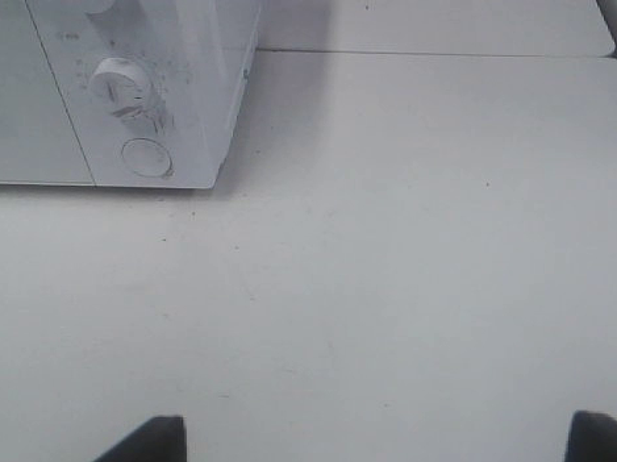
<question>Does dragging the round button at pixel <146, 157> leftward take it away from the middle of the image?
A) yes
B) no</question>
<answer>A)</answer>
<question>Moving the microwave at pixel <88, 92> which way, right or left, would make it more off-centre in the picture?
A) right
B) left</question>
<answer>B)</answer>
